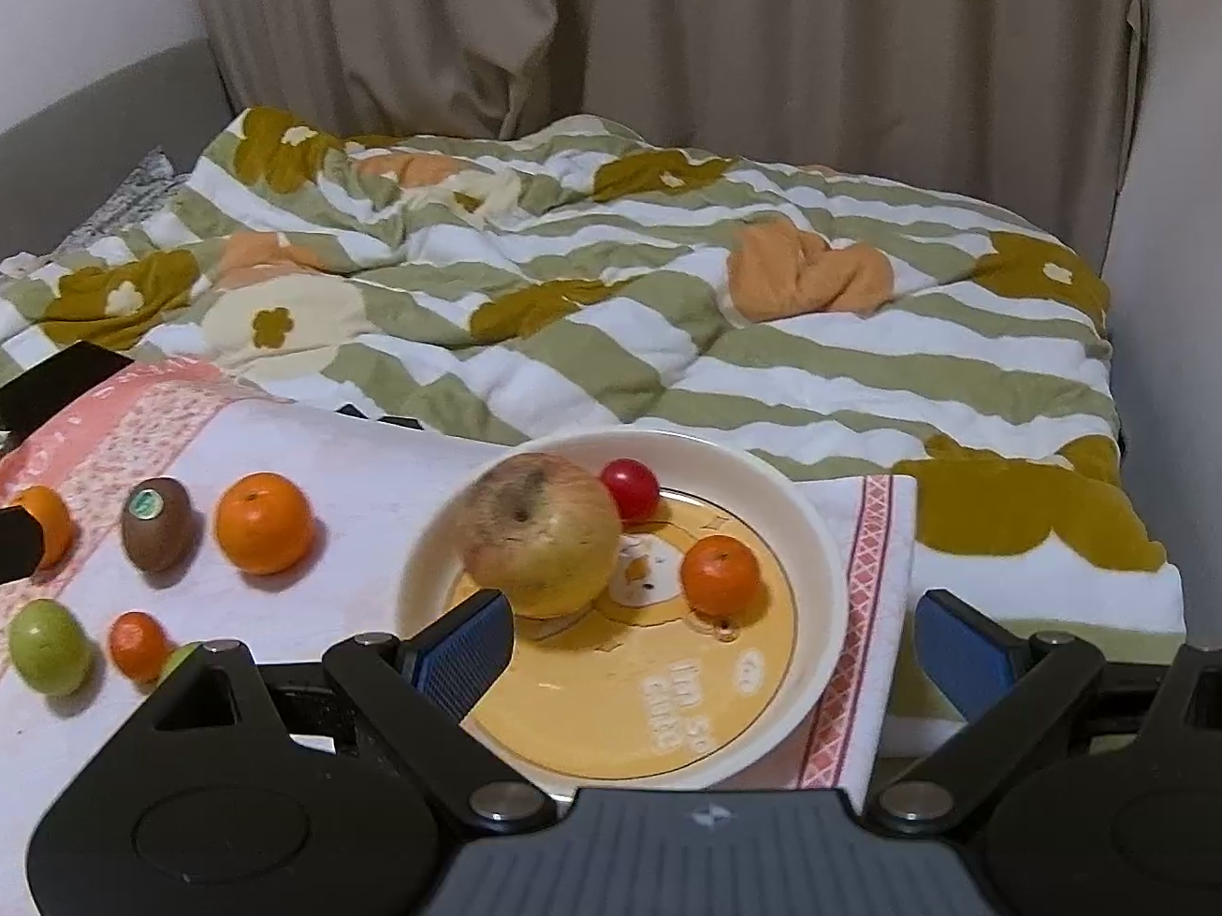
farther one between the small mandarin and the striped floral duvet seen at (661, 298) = striped floral duvet
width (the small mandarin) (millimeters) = 37
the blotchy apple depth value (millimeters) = 275
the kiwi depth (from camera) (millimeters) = 306
